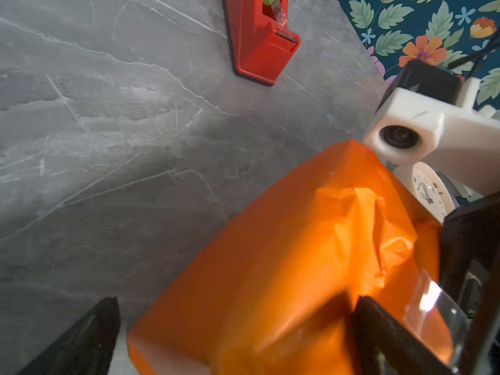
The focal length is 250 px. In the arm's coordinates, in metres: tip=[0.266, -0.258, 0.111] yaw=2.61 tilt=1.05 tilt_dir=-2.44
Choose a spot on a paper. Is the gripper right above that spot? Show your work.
Paper: at (263, 272)
Where the gripper would land: (235, 315)
Offset right in the image ≈ 0.005 m
Offset up in the image ≈ 0.013 m
Image right, in the arm's axes = (cos(yaw), sin(yaw)) = (cos(2.61), sin(2.61)) = (-0.862, 0.507)
Image up, in the arm's axes = (-sin(yaw), cos(yaw)) = (-0.507, -0.862)
Move = offset right × image right + offset up × image up = 0.005 × (-0.862, 0.507) + 0.013 × (-0.507, -0.862) = (-0.011, -0.009) m
New position = tip + move = (0.266, -0.258) + (-0.011, -0.009) = (0.255, -0.267) m
Length of the move = √((-0.011)² + (-0.009)²) = 0.014 m
Lined up (within 0.02 m)? 0.014 < 0.02, so yes
